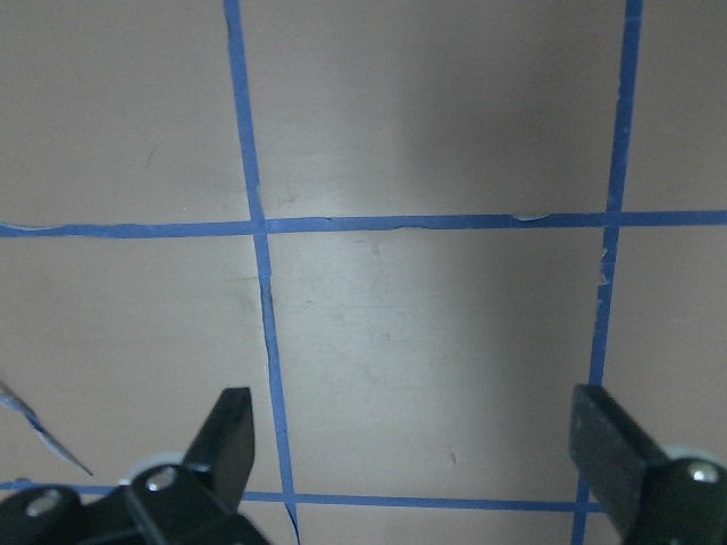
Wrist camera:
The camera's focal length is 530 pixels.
[INFO] pixel (208, 382) depth (from camera) (m): 0.414
[INFO] closest between pixel (361, 466) and pixel (368, 157): pixel (368, 157)
[INFO] front-most of pixel (532, 371), pixel (31, 436): pixel (532, 371)
[INFO] pixel (361, 466) to pixel (228, 379) straight line (m): 0.127
